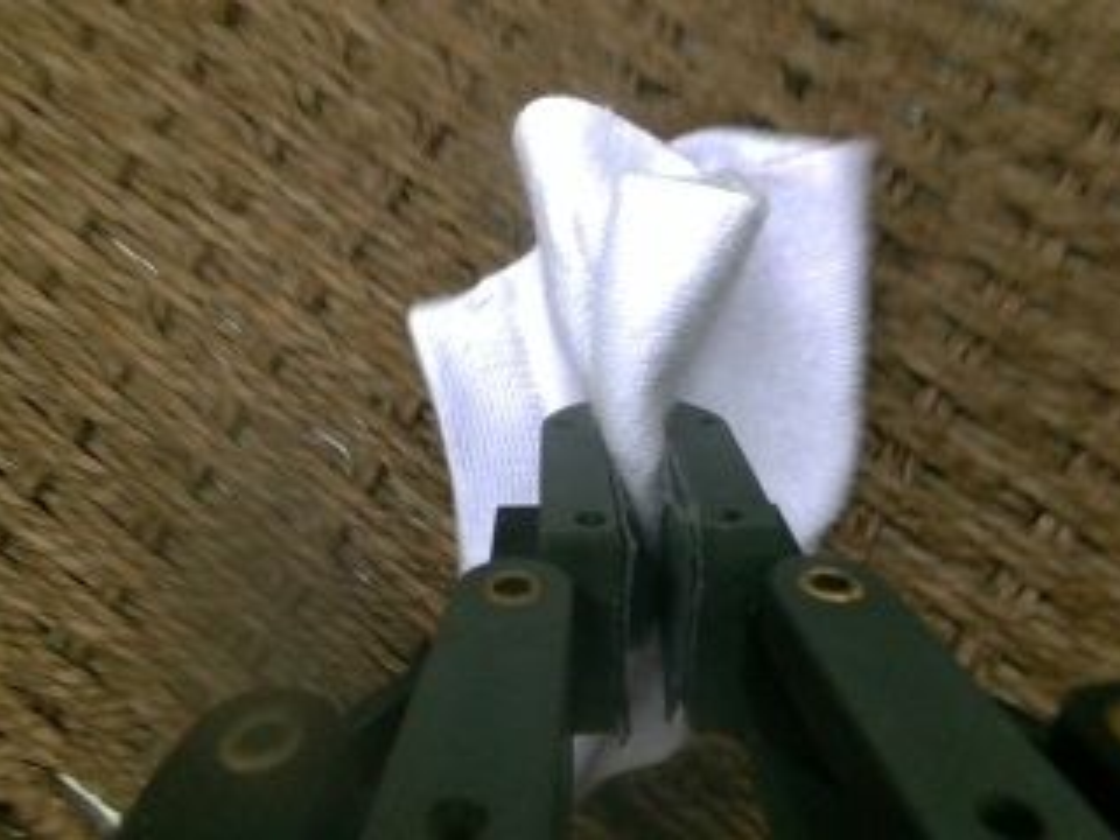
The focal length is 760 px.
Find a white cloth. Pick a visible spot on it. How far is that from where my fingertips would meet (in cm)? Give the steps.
Where the fingertips would meet: at (621, 463), depth ≈ 11.2 cm
White cloth: at (684, 295), depth ≈ 9.6 cm
Ahead = object depth - fingertip depth = 9.6 - 11.2 = -1.6 cm
Right of the fingertips ≈ 0.7 cm
Down from the fingertips ≈ -2.2 cm
Distance = √(ahead² + right² + down²) = √((-1.6)² + 0.7² + (-2.2)²) = 2.8 cm
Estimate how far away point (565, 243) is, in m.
0.109
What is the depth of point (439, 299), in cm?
13.6
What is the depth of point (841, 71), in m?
0.134
